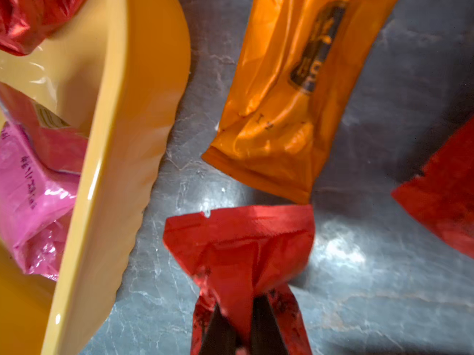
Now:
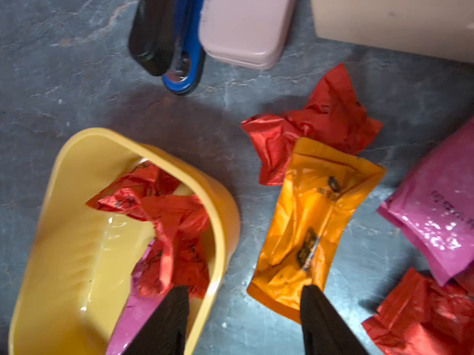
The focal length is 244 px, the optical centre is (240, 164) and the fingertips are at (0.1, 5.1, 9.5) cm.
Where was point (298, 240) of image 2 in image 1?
[294, 48]
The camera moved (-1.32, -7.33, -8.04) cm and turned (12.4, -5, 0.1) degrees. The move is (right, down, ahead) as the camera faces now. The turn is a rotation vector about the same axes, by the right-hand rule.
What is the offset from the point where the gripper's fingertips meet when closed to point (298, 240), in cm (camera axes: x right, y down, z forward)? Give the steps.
Match in image 1: (294, 48)
Lens distortion: small
Without the rotation = (294, 48) rotated by (-12.4, 5, -0.1) degrees = (312, 106)
Parallax in y = 106 - 240 = -134 px
Pixels from centre = 106 - 164 = -58 px
Depth = (focal length * move down - pixels from centre * move ahead) / parallax = (244 * (-7.33) - (-58) * (-8.04)) / (-134) = (-1788.52 - 466.32) / (-134) = -2254.84 / (-134) = 16.8 cm
Right of the camera ~ 4.0 cm
Down from the camera ~ 4.9 cm
Offset = (right, down, depth) - fingertips = (4.0, 4.9, 16.8) - (0.1, 5.1, 9.5) = (3.9, -0.2, 7.3) cm
If I closed now, would that point be between the fingertips? no
